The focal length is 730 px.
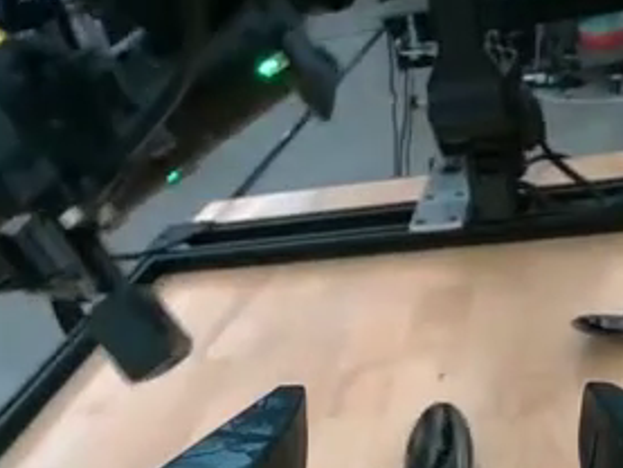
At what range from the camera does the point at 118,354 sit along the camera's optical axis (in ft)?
0.912

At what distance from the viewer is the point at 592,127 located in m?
3.113

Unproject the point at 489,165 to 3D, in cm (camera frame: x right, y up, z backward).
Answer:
(16.0, 6.1, -65.0)

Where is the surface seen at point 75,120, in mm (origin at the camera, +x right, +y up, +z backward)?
(-80, 38, -260)

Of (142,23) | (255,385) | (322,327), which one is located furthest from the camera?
(322,327)

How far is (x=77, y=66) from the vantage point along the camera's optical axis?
0.903 feet

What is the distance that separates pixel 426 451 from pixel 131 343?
21.0 cm

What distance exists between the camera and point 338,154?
355.5 centimetres

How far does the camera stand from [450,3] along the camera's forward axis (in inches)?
22.57

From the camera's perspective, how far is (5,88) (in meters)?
0.250

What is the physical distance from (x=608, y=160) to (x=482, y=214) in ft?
0.577

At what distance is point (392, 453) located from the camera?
17.66 inches

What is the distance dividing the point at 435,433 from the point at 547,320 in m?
0.160

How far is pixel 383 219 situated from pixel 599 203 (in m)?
0.209

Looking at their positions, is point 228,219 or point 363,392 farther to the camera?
point 228,219

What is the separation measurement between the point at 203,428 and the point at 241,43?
32.5 centimetres

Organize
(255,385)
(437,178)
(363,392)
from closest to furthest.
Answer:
(363,392) → (255,385) → (437,178)

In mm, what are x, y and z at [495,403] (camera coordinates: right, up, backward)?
(121, -111, -463)

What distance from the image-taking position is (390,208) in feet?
2.423

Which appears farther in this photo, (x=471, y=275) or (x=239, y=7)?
(x=471, y=275)

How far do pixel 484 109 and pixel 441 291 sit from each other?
0.506ft

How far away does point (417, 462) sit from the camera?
0.414 metres

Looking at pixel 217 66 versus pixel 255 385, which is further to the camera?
pixel 255 385
